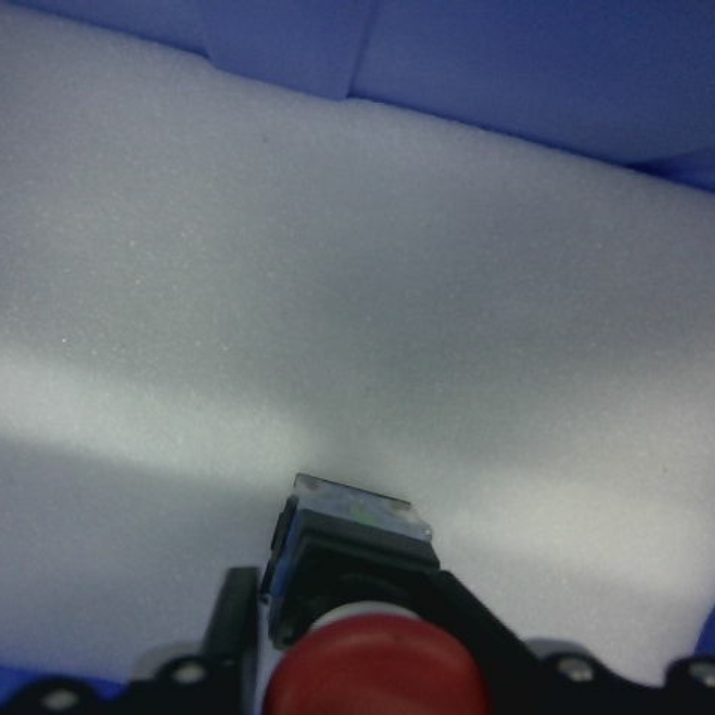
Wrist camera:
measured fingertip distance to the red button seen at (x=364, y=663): 4.6 centimetres
